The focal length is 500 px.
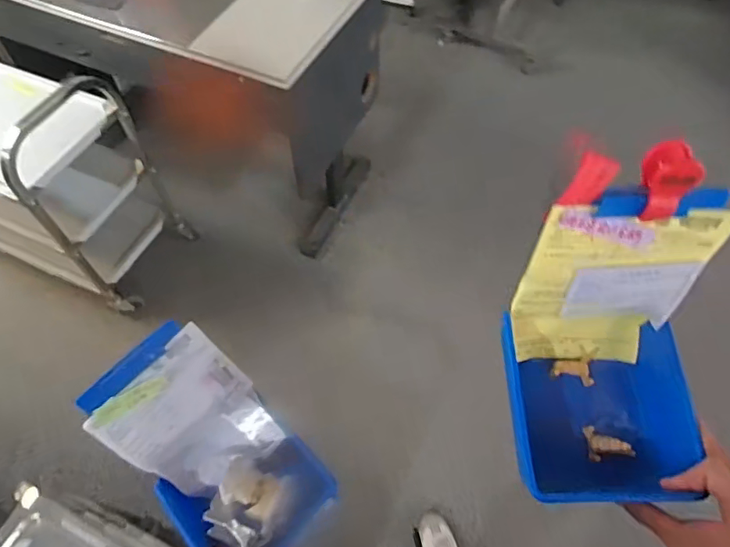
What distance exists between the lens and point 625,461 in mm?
480

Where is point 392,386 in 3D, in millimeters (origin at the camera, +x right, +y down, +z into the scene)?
(112, 455, 2033)

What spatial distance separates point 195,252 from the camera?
6.239 ft

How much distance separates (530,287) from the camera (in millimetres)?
452

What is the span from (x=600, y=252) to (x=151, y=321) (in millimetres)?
1627

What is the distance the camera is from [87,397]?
0.505 metres

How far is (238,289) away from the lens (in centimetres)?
204.5

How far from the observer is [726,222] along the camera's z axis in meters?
0.386

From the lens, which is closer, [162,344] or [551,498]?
[551,498]

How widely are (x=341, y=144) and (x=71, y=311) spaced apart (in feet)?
3.616

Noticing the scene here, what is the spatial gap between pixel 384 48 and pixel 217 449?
8.340ft

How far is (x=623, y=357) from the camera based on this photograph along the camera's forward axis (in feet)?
1.711

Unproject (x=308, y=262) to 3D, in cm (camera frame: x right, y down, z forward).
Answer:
(-22.3, -4.2, 199.0)

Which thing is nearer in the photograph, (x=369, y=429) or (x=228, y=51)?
(x=228, y=51)

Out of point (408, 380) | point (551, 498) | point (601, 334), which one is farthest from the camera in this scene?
point (408, 380)

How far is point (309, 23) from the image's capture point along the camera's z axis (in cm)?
159.4

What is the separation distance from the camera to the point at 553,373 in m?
0.504

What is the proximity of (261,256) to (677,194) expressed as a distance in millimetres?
1815

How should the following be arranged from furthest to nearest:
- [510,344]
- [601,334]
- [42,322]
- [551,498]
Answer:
[42,322] → [601,334] → [510,344] → [551,498]

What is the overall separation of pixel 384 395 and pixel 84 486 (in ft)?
3.496

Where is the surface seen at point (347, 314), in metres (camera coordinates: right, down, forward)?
(-0.070, 0.164, 2.023)

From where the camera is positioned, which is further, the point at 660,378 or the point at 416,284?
the point at 416,284

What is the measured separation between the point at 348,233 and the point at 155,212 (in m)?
0.709
